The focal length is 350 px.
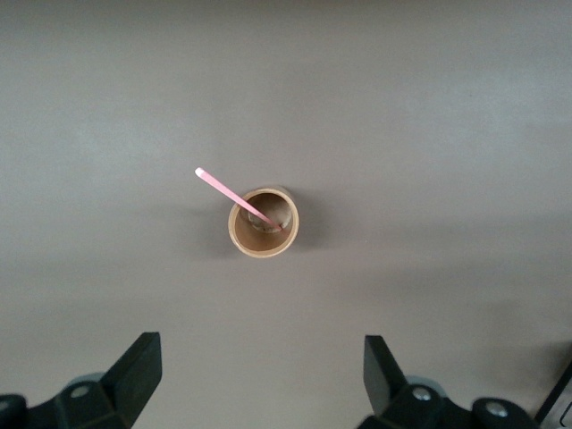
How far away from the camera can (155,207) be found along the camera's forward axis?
0.524 m

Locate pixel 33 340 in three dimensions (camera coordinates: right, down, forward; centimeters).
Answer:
(-41.4, 20.3, 55.6)

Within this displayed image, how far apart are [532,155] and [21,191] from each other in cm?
77.1

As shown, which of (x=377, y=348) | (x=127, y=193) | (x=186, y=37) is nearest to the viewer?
(x=377, y=348)

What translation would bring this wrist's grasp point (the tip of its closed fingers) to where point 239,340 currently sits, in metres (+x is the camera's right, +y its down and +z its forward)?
(-0.067, 0.141, 0.391)

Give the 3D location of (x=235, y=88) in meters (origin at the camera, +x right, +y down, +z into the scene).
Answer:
(-0.076, -0.184, 0.499)

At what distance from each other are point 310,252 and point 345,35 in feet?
1.048

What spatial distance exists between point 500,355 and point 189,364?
50.6cm

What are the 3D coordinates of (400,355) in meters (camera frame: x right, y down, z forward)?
(0.182, 0.226, 0.557)

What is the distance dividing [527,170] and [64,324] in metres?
0.760

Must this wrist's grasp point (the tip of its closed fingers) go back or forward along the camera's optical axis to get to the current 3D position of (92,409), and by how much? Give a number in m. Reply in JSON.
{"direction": "back", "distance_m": 0.067}

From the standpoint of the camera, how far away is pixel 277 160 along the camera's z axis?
513mm

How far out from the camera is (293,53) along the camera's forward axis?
0.492 m

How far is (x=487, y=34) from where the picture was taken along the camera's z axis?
48.7 centimetres

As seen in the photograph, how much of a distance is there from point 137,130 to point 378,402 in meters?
0.500

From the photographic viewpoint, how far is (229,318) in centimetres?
54.9

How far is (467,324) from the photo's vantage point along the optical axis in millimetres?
548

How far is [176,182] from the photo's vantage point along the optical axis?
519 mm

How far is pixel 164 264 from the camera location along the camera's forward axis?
0.537 m

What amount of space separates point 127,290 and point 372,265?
0.386 m

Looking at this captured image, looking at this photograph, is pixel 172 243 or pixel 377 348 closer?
pixel 377 348

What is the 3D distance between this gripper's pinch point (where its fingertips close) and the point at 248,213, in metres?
0.347

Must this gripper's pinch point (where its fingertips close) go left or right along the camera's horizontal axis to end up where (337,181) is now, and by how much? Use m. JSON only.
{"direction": "right", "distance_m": 0.084}

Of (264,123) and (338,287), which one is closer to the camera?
(264,123)

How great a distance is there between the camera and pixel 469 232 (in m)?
0.527

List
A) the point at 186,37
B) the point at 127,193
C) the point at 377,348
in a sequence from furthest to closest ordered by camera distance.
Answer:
the point at 127,193 > the point at 186,37 > the point at 377,348
